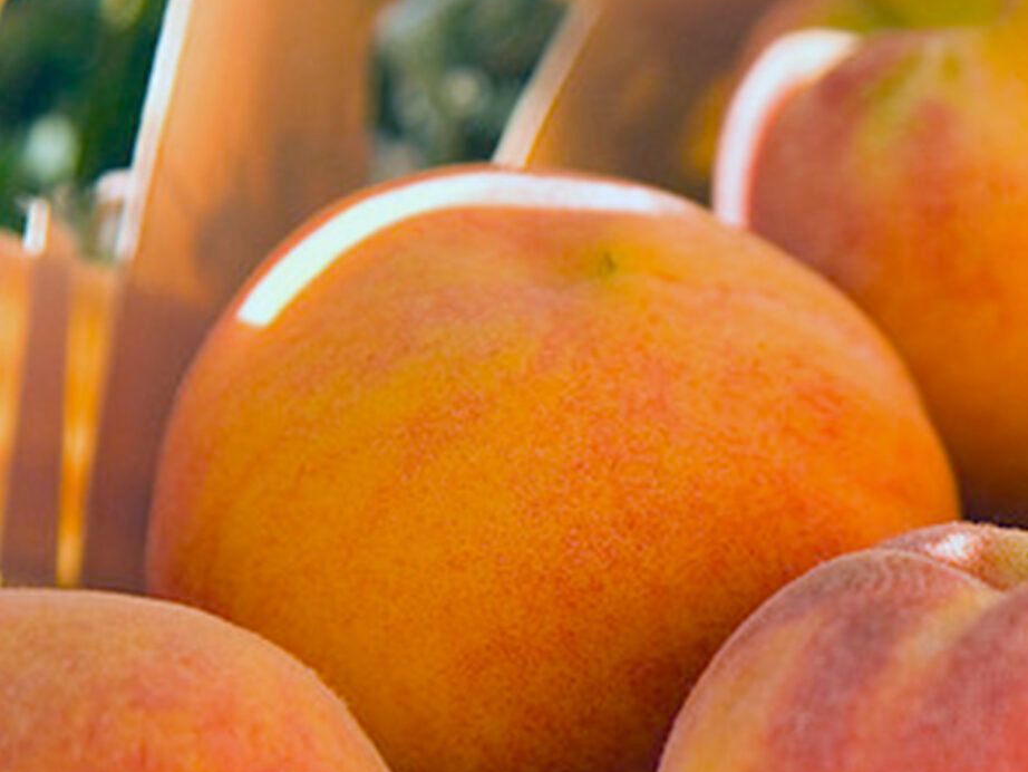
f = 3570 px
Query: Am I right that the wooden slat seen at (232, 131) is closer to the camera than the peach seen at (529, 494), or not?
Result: Nope.
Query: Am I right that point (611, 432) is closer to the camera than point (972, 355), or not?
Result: Yep.
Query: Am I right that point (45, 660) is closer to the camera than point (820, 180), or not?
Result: Yep.
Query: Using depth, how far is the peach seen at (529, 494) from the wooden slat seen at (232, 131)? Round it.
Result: Roughly 0.10 meters.
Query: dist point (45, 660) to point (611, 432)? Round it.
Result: Roughly 0.06 meters.
